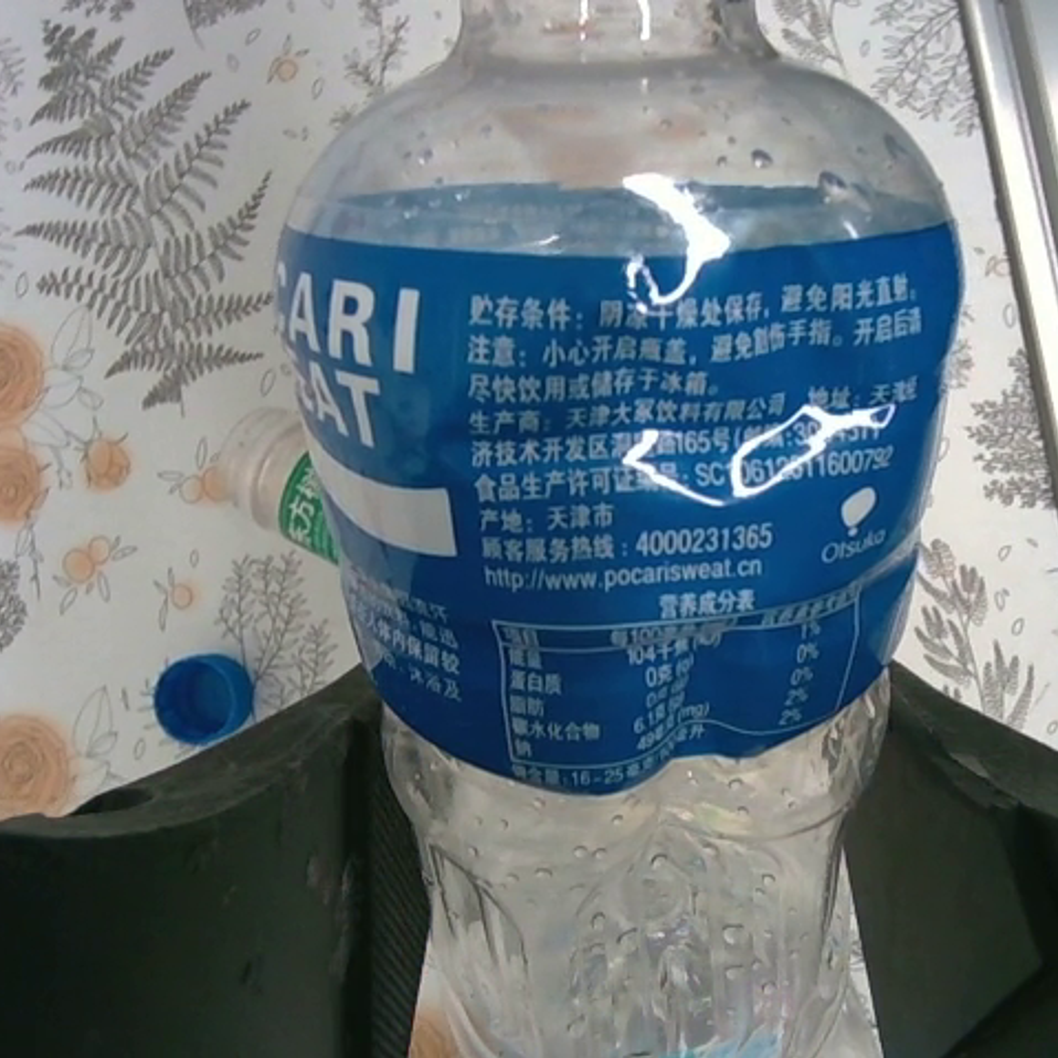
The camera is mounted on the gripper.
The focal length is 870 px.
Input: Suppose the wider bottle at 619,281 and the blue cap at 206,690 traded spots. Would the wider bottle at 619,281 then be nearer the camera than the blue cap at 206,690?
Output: no
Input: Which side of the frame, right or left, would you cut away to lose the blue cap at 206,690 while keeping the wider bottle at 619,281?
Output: left
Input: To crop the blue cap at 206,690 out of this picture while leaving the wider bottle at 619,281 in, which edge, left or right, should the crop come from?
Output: left
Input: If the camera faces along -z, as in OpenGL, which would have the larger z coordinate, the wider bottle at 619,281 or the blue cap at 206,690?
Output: the wider bottle
